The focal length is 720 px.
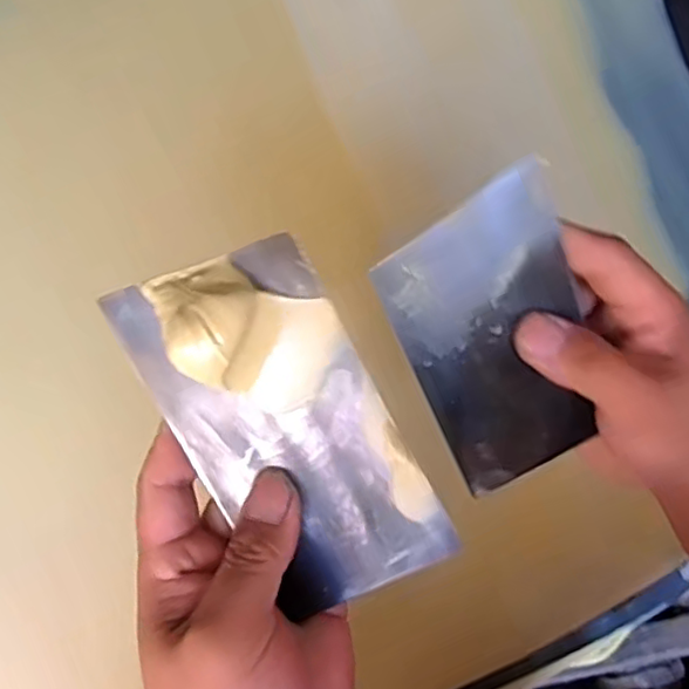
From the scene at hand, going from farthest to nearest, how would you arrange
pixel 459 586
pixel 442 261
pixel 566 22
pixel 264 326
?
pixel 459 586
pixel 566 22
pixel 442 261
pixel 264 326

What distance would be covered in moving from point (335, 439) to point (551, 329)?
98mm

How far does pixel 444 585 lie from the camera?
0.78m

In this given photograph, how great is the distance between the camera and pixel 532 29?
51.8cm

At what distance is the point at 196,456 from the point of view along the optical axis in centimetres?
26.3

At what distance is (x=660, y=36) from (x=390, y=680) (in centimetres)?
64.7

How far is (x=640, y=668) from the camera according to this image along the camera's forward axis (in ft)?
4.36

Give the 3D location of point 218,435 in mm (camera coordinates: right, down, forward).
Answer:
(-46, 33, 260)

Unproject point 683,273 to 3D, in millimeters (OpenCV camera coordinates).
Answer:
(231, -48, 486)

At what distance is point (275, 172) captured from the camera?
19.00 inches

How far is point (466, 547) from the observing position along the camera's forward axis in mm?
789

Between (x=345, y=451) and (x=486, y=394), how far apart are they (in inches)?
3.01

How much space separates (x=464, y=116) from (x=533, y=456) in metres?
0.28

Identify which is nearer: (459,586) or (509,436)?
(509,436)

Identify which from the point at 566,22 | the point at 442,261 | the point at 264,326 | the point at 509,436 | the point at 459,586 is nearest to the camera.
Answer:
the point at 264,326

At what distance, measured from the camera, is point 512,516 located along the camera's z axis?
78.1cm

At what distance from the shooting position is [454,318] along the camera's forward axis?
28.1cm

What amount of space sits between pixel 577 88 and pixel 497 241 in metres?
0.30

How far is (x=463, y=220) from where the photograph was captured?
0.27 metres

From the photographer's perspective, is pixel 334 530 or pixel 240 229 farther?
pixel 240 229

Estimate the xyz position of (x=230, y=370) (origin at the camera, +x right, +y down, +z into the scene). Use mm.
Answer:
(-38, 9, 242)

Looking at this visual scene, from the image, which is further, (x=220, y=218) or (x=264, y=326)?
(x=220, y=218)

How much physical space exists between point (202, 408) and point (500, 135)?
33.7 cm
